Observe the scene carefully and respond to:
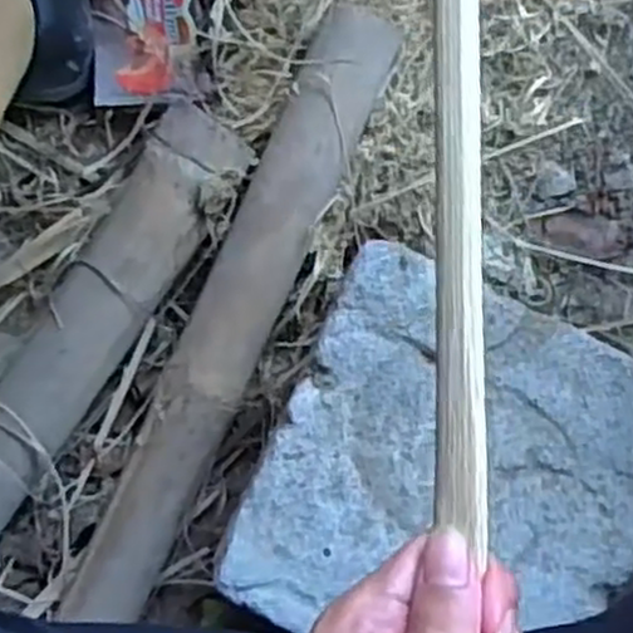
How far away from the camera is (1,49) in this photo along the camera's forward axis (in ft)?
1.593

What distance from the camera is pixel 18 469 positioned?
1.773 feet

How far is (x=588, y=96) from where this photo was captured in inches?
20.95

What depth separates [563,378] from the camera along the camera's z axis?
1.466 ft

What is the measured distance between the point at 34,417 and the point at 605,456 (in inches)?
12.54

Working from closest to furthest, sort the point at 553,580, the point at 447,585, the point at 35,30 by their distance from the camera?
the point at 447,585, the point at 553,580, the point at 35,30

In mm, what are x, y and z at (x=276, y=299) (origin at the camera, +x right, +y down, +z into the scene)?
(-22, -10, 535)

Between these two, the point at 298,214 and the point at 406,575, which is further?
the point at 298,214

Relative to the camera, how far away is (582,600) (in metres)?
0.447

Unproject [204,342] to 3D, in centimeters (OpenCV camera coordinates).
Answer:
(-6.3, 1.5, 52.7)

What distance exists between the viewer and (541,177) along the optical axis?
0.539 metres

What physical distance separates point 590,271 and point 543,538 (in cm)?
17.4

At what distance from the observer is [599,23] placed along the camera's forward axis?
1.712ft

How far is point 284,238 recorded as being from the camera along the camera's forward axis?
52.5 cm

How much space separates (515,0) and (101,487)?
381 millimetres

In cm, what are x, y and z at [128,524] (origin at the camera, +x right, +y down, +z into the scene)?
(-10.7, 11.9, 53.7)

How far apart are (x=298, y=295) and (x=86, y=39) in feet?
0.630

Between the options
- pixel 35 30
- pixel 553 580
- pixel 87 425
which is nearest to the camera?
pixel 553 580

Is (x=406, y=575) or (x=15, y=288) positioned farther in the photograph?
(x=15, y=288)

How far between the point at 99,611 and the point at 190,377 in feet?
0.476

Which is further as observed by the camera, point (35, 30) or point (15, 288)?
point (15, 288)

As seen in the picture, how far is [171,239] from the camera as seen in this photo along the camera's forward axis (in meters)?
0.527

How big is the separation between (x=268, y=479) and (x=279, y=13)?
0.272m
